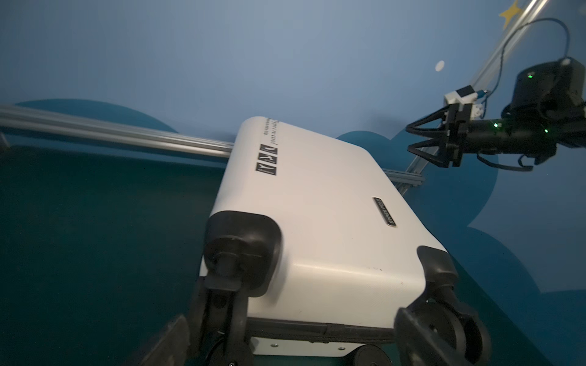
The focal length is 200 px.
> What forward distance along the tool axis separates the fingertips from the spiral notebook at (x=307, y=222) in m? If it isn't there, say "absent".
absent
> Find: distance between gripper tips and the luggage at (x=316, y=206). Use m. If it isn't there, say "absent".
From the end effector fingertips to the luggage at (x=316, y=206) it is 0.152m.
